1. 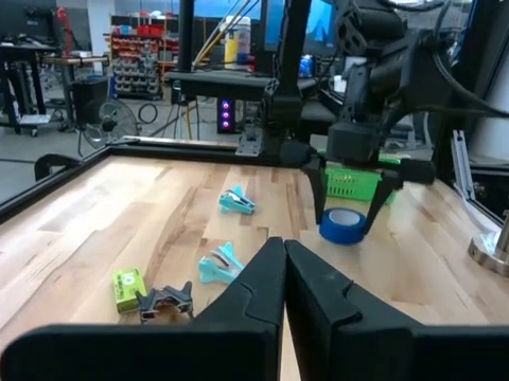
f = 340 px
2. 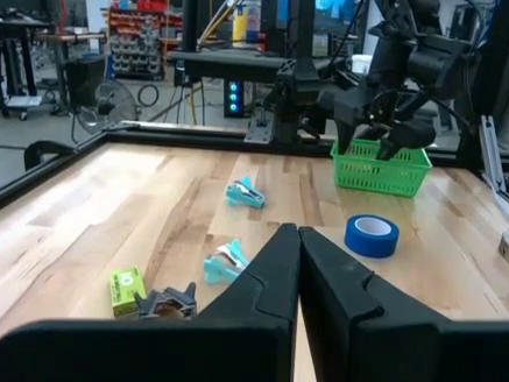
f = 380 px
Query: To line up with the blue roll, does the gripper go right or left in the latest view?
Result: Right.
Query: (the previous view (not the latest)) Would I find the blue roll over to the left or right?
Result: Right.
